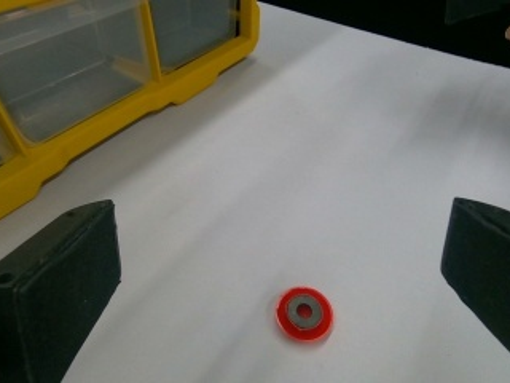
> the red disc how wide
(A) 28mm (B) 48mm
(A) 28mm
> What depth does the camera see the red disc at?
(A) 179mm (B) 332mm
(A) 179mm
